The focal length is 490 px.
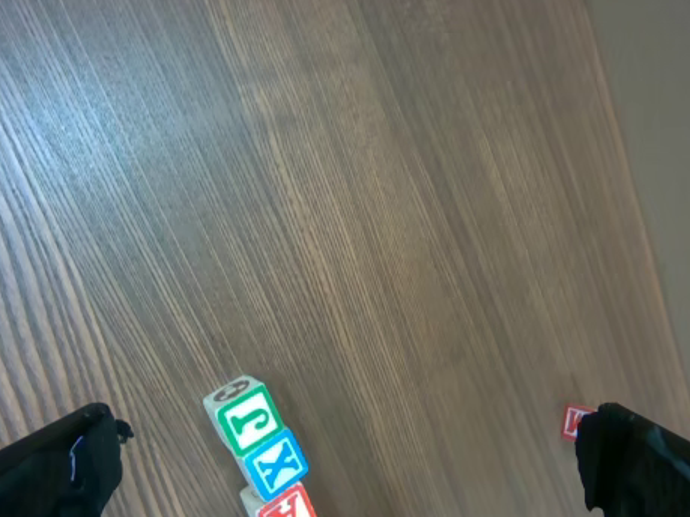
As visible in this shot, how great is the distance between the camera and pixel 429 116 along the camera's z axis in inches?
14.53

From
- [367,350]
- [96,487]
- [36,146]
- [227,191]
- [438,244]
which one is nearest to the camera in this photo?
[96,487]

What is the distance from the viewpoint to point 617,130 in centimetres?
48.6

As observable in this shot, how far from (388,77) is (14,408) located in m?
0.302

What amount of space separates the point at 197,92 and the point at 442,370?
0.253m

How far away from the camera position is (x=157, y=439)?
267 millimetres

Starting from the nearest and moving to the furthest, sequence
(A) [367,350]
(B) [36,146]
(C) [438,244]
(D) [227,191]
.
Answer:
(B) [36,146] < (D) [227,191] < (A) [367,350] < (C) [438,244]

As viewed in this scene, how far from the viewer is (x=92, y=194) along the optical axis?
0.258 meters

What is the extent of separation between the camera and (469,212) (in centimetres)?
38.4

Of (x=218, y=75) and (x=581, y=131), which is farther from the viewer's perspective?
(x=581, y=131)

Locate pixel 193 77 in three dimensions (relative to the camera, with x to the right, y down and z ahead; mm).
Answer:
(-88, -106, 285)

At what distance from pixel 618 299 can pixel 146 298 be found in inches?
16.90

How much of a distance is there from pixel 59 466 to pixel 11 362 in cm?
19.8

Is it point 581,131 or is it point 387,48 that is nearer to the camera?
point 387,48

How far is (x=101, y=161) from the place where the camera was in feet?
0.854

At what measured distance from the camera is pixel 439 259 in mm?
367

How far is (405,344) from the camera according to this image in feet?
1.141

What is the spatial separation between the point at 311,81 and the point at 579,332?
32.4 cm

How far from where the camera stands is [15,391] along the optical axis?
23.8cm

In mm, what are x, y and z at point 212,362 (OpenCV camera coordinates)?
(-76, 60, 283)

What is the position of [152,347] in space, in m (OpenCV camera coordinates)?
(-0.105, 0.049, 0.268)

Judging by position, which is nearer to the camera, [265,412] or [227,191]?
[265,412]

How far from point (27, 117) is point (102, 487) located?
8.74 inches
